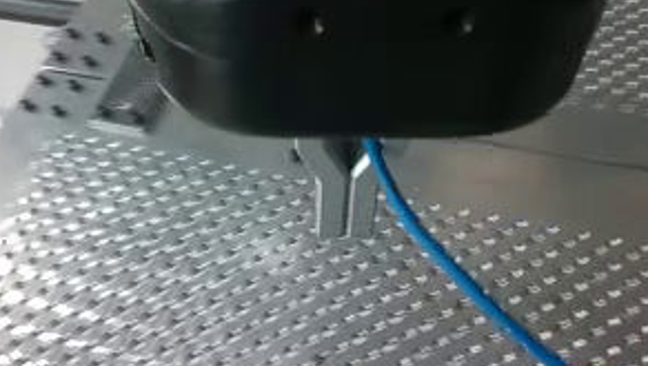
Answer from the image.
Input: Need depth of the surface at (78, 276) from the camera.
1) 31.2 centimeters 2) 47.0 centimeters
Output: 2
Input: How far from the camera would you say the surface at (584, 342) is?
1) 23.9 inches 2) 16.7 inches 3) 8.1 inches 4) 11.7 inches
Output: 2
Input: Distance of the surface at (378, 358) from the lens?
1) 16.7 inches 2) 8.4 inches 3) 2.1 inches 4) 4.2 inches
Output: 1
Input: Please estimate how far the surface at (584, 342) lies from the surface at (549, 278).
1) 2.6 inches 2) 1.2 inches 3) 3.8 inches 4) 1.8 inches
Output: 4
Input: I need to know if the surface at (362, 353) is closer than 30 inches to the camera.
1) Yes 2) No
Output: 1
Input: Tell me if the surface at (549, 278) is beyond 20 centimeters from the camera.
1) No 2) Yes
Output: 2
